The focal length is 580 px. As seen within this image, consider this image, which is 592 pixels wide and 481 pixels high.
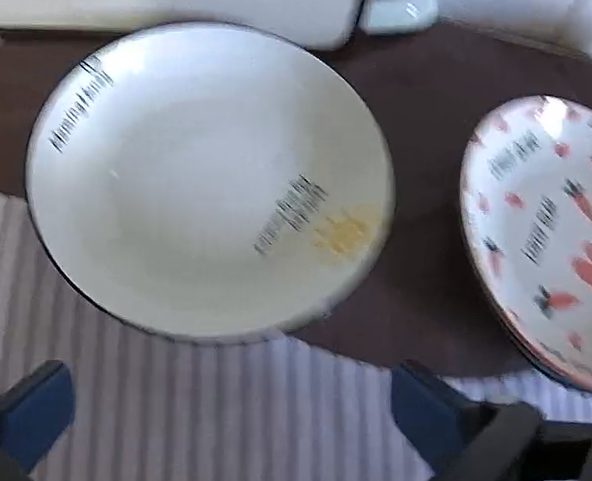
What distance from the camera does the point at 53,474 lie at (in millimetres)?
254

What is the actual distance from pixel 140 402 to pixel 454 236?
0.214m

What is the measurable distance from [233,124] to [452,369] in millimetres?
198

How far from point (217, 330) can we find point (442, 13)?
0.322m

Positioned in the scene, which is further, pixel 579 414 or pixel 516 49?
pixel 516 49

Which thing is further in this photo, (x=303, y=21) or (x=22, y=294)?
(x=303, y=21)

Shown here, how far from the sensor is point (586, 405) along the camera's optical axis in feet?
1.078

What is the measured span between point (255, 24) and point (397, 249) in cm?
17.4

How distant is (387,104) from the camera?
0.399 metres

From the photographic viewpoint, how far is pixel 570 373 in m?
0.278

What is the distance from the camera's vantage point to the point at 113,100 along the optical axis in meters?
0.335

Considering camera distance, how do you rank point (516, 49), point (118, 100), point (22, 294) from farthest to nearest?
point (516, 49) → point (118, 100) → point (22, 294)

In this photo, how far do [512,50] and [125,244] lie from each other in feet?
1.174

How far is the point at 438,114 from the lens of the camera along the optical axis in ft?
1.336

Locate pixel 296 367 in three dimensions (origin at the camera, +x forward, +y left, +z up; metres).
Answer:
(0.305, -0.001, -0.067)

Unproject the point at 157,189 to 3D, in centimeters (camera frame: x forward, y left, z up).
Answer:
(33.0, 7.9, 2.9)

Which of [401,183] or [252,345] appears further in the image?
[401,183]

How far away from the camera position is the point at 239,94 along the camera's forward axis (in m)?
0.361

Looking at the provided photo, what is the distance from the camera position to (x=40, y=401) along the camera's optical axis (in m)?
0.111

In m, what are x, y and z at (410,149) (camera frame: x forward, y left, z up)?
(0.387, -0.078, 0.061)

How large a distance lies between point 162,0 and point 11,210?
167 millimetres

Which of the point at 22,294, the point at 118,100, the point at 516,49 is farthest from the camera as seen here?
the point at 516,49

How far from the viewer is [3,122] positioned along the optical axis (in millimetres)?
328
